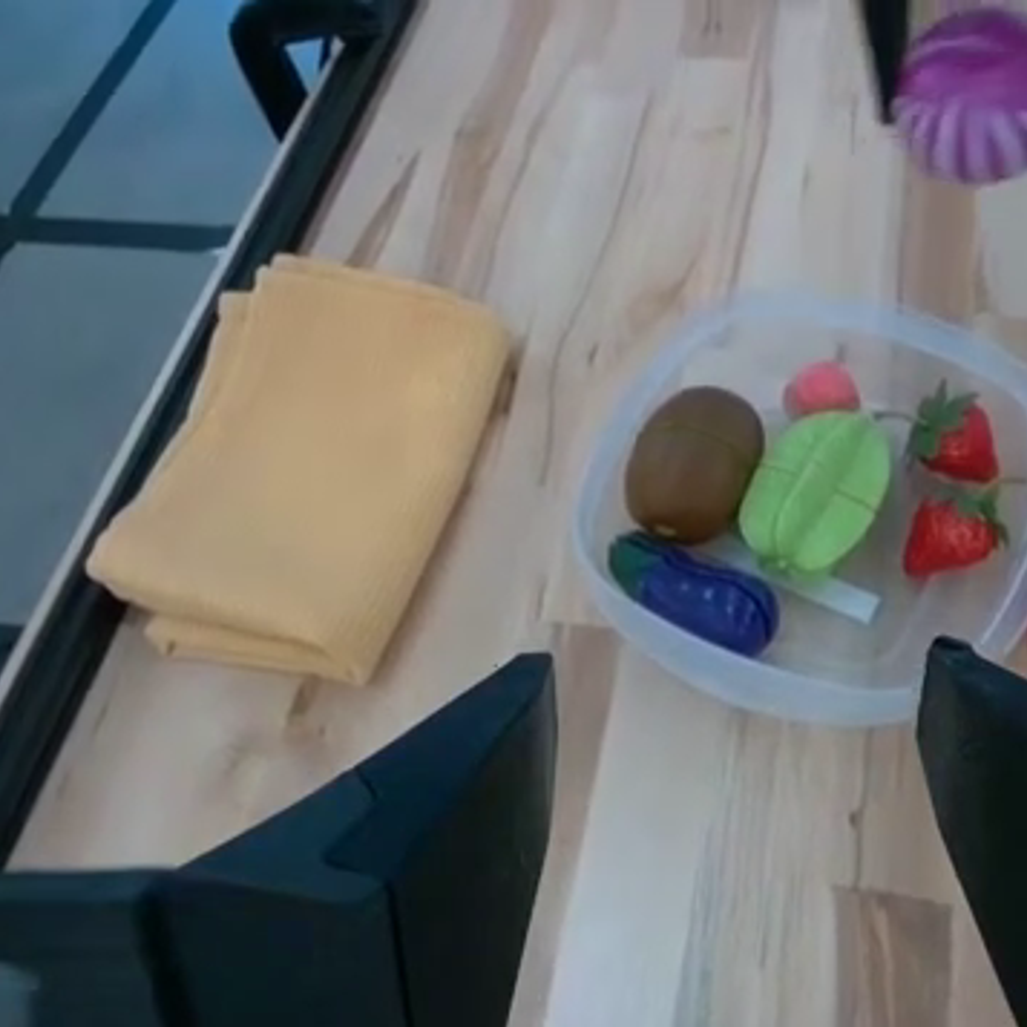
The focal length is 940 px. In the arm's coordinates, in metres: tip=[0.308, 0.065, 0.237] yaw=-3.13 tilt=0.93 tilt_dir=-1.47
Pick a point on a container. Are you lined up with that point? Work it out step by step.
Container: pixel (642, 611)
Going straight down, the gripper lands at: (763, 978)
Error right in the picture: about -0.034 m
Error up in the picture: about 0.108 m
Picture right, in the arm's axes = (cos(yaw), sin(yaw)) = (cos(-3.13), sin(-3.13)) = (-1.000, -0.012)
Picture up, in the arm's axes = (-sin(yaw), cos(yaw)) = (0.012, -1.000)
Move = error right * picture right + error up * picture up = -0.034 * (-1.000, -0.012) + 0.108 * (0.012, -1.000) = (0.035, -0.108) m
Goal = tip + move = (0.308, 0.065) + (0.035, -0.108) = (0.343, -0.043) m
Distance to move = sqrt(0.035^2 + (-0.108)^2) = 0.114 m
Lined up (within 0.02 m)? 0.114 >= 0.02, so no
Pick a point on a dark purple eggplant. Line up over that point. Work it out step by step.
Dark purple eggplant: pixel (706, 594)
Going straight down, the gripper lands at: (763, 978)
Error right in the picture: about -0.013 m
Error up in the picture: about 0.122 m
Picture right, in the arm's axes = (cos(yaw), sin(yaw)) = (cos(-3.13), sin(-3.13)) = (-1.000, -0.012)
Picture up, in the arm's axes = (-sin(yaw), cos(yaw)) = (0.012, -1.000)
Move = error right * picture right + error up * picture up = -0.013 * (-1.000, -0.012) + 0.122 * (0.012, -1.000) = (0.014, -0.122) m
Goal = tip + move = (0.308, 0.065) + (0.014, -0.122) = (0.322, -0.057) m
Distance to move = sqrt(0.014^2 + (-0.122)^2) = 0.123 m
Lined up to begin with (within 0.02 m)? 0.123 >= 0.02, so no
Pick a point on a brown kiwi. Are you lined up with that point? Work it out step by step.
Brown kiwi: pixel (694, 458)
Going straight down, the gripper lands at: (763, 978)
Error right in the picture: about -0.014 m
Error up in the picture: about 0.171 m
Picture right, in the arm's axes = (cos(yaw), sin(yaw)) = (cos(-3.13), sin(-3.13)) = (-1.000, -0.012)
Picture up, in the arm's axes = (-sin(yaw), cos(yaw)) = (0.012, -1.000)
Move = error right * picture right + error up * picture up = -0.014 * (-1.000, -0.012) + 0.171 * (0.012, -1.000) = (0.016, -0.171) m
Goal = tip + move = (0.308, 0.065) + (0.016, -0.171) = (0.324, -0.106) m
Distance to move = sqrt(0.016^2 + (-0.171)^2) = 0.172 m
Lined up (within 0.02 m)? 0.172 >= 0.02, so no
